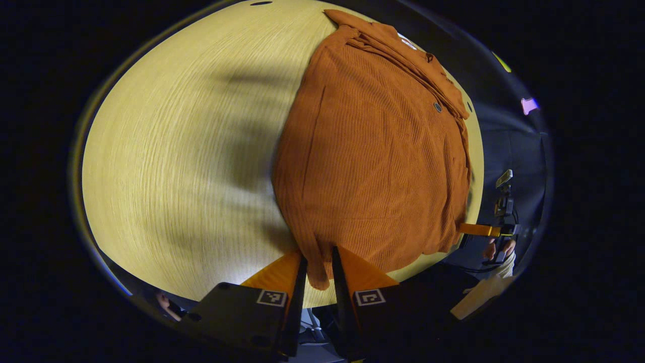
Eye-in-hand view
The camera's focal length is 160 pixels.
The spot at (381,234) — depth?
I'd estimate 18.1 centimeters.
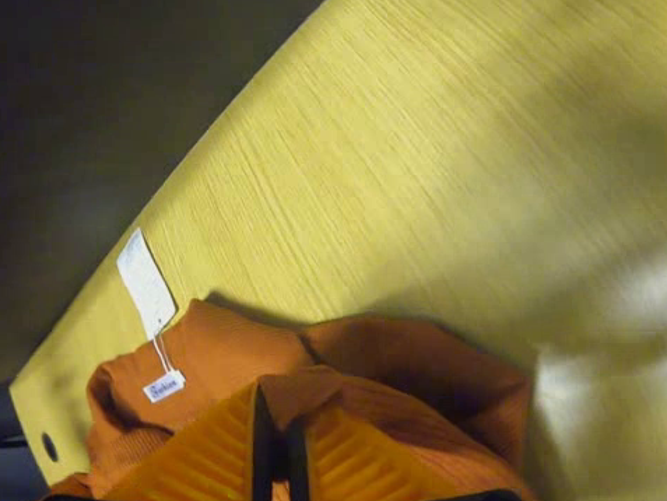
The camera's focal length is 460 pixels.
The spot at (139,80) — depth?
I'd estimate 20.8 centimeters.
